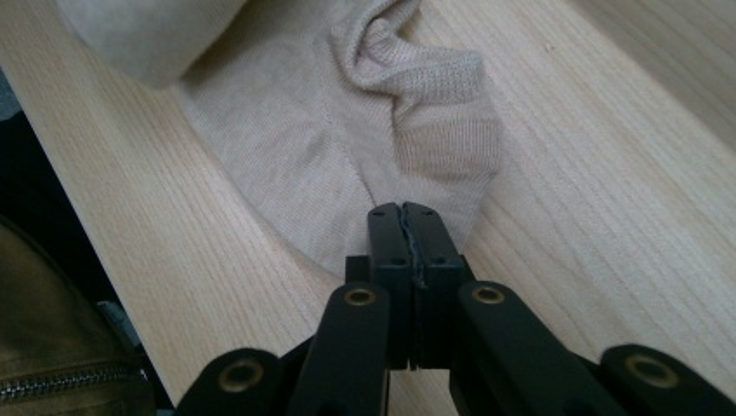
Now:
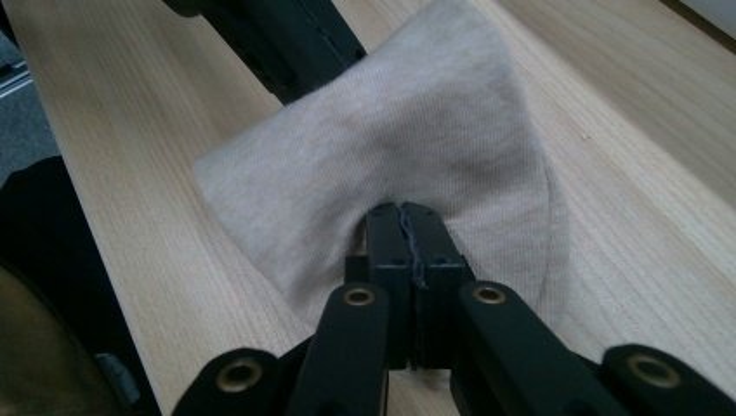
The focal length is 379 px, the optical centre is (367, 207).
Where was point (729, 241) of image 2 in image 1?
[687, 150]
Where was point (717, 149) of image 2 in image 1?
[687, 54]
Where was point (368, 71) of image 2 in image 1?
moved
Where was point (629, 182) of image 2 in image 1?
[591, 94]
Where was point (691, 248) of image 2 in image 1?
[648, 159]
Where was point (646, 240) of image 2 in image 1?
[604, 152]
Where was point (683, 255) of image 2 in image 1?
[639, 166]
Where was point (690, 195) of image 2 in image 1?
[652, 104]
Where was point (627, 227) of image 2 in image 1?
[585, 141]
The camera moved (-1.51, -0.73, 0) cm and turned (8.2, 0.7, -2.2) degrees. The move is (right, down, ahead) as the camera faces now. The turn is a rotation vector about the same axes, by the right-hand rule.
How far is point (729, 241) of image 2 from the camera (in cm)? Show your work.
Match in image 1: (687, 150)
Lens distortion: small
Without the rotation = (687, 150) rotated by (-8.2, -0.7, 2.2) degrees = (677, 217)
Parallax in x = 677 - 729 = -52 px
Pixels from centre = 677 - 367 = 310 px
Depth = (focal length × move right - pixels from centre × move ahead) / parallax = (379 × (-1.51) - 310 × 0) / (-52) = (-572.29 - 0) / (-52) = -572.29 / (-52) = 11.0 cm
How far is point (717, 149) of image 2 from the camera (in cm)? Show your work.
Match in image 1: (687, 54)
Lens distortion: small
Without the rotation = (687, 54) rotated by (-8.2, -0.7, 2.2) degrees = (670, 127)
Parallax in x = 670 - 717 = -47 px
Pixels from centre = 670 - 367 = 303 px
Depth = (focal length × move right - pixels from centre × move ahead) / parallax = (379 × (-1.51) - 303 × 0) / (-47) = (-572.29 - 0) / (-47) = -572.29 / (-47) = 12.2 cm
